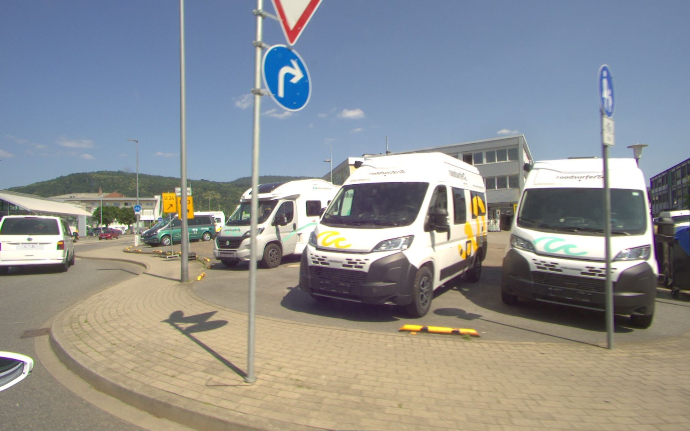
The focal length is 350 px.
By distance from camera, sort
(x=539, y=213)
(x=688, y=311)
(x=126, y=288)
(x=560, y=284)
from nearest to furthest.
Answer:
1. (x=560, y=284)
2. (x=688, y=311)
3. (x=126, y=288)
4. (x=539, y=213)

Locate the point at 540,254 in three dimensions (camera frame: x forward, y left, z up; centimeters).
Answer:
(533, -294, -46)

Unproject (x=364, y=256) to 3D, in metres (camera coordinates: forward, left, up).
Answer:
(4.90, -0.26, -0.45)

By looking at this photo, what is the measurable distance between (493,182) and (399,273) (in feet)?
162

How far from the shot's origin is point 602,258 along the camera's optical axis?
4.95m

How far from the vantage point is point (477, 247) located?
25.5 ft

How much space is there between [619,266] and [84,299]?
9.15 metres

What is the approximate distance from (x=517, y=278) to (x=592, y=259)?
3.30ft

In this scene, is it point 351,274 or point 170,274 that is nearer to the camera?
point 351,274

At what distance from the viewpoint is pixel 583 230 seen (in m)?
5.46

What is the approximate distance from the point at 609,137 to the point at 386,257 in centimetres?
293

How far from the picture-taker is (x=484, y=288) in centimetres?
753

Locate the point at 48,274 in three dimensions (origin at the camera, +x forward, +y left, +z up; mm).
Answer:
(11691, 9834, -1666)

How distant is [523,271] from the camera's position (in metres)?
5.42

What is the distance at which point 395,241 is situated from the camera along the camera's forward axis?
5.01m

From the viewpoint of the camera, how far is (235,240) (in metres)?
10.5

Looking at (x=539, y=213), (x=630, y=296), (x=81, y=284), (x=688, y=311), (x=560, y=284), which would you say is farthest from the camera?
(x=81, y=284)

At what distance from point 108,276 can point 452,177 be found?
429 inches

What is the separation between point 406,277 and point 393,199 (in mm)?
3896

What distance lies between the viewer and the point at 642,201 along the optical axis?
6061mm

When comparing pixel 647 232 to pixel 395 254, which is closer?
pixel 395 254

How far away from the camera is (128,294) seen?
7.24 metres
